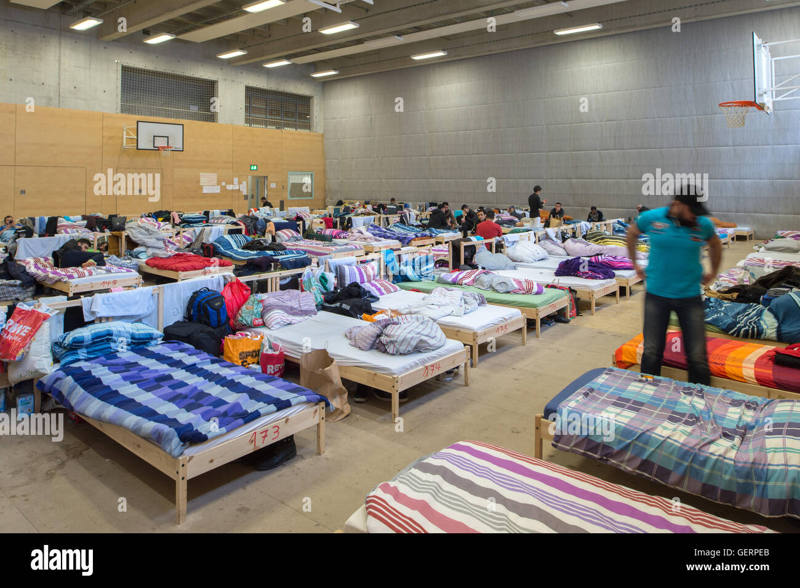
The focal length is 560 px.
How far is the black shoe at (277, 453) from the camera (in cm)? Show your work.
Edge pixels: (253, 466), (296, 446)
Real span across the view ≈ 27.7 cm
Apparent span = √((296 − 253)² + (466 − 446)²) = 47 px
Depth = focal length × real span ÷ apparent span = 560 × 27.7 ÷ 47 = 330.0 cm
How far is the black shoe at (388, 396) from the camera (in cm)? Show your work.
Edge pixels: (374, 395), (408, 396)
Real span across the view ≈ 26.3 cm
Apparent span = √((408 − 374)² + (396 − 395)²) = 34 px
Depth = focal length × real span ÷ apparent span = 560 × 26.3 ÷ 34 = 433.2 cm
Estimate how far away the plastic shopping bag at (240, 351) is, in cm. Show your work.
Edge pixels: (222, 345), (262, 345)
Real span across the view ≈ 31.0 cm
Apparent span = 262 − 222 = 40 px
Depth = focal length × real span ÷ apparent span = 560 × 31.0 ÷ 40 = 434.0 cm
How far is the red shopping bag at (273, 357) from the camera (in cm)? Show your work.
Edge pixels: (270, 340), (270, 375)
Real span across the view ≈ 27.0 cm
Apparent span = 375 − 340 = 35 px
Depth = focal length × real span ÷ apparent span = 560 × 27.0 ÷ 35 = 432.0 cm
